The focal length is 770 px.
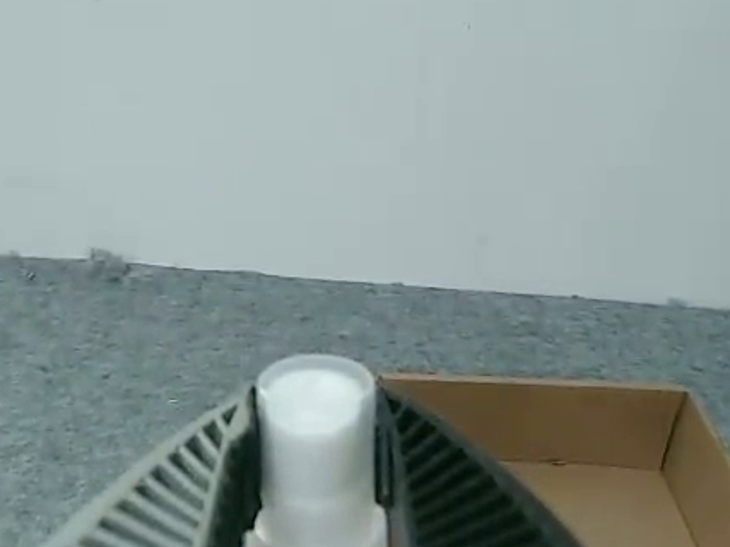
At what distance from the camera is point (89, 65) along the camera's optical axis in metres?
0.536

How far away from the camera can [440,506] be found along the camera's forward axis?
0.319ft

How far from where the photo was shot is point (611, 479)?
41.1 centimetres

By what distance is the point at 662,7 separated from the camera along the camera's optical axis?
1.564ft

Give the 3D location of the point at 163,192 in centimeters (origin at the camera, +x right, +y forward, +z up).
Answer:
(-15.5, 59.2, 6.2)

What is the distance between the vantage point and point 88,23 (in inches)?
20.44

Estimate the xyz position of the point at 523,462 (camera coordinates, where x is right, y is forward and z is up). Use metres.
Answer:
(0.088, 0.424, -0.104)

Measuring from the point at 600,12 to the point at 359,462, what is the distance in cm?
43.4

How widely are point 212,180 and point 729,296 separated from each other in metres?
0.395

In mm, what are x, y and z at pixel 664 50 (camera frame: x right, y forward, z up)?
(188, 491, 140)

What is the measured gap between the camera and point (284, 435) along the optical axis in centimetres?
11.9

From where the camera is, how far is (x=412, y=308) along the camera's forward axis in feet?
1.823

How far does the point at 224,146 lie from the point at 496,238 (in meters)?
0.214

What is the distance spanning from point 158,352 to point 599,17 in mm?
350

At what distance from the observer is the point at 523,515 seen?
0.093 metres

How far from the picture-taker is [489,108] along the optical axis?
526 mm

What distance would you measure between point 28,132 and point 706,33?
0.472 metres

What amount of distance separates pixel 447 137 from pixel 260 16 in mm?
150
